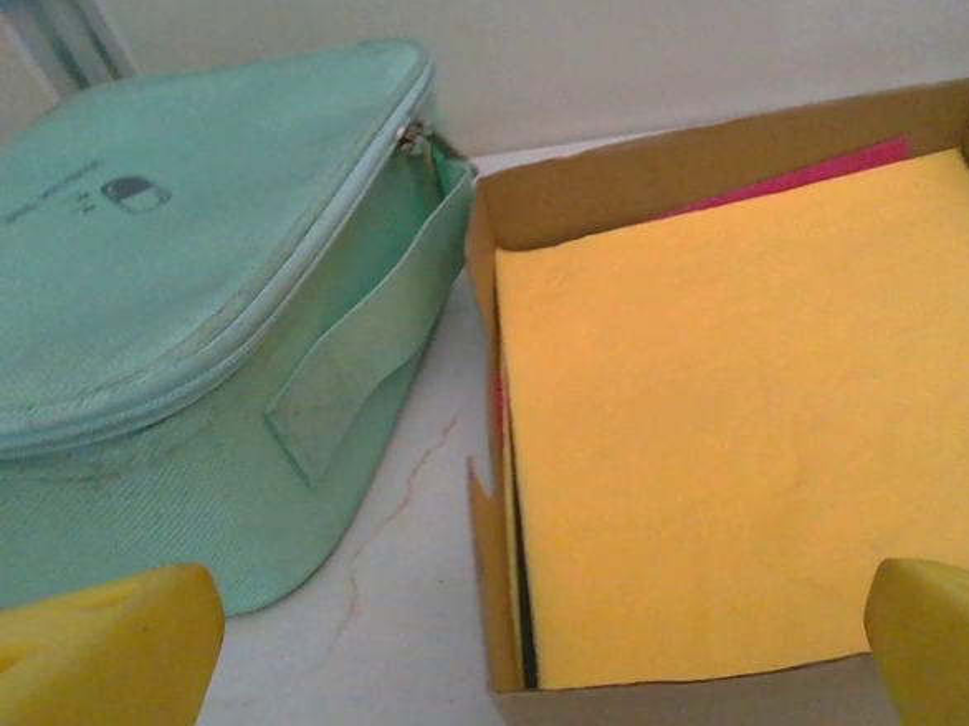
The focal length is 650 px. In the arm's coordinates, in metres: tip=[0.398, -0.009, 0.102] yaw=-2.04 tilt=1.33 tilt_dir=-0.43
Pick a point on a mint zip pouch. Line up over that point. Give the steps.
Mint zip pouch: pixel (166, 290)
Where the gripper would land: (572, 696)
Offset right in the image ≈ -0.107 m
Offset up in the image ≈ 0.104 m
Image right, in the arm's axes = (cos(yaw), sin(yaw)) = (cos(-2.04), sin(-2.04)) = (-0.452, -0.892)
Image up, in the arm's axes = (-sin(yaw), cos(yaw)) = (0.892, -0.452)
Move = offset right * image right + offset up * image up = -0.107 * (-0.452, -0.892) + 0.104 * (0.892, -0.452) = (0.141, 0.048) m
New position = tip + move = (0.398, -0.009) + (0.141, 0.048) = (0.539, 0.039) m
Distance to move = sqrt(0.141^2 + 0.048^2) = 0.149 m
Lined up already (within 0.02 m)? 0.149 >= 0.02, so no
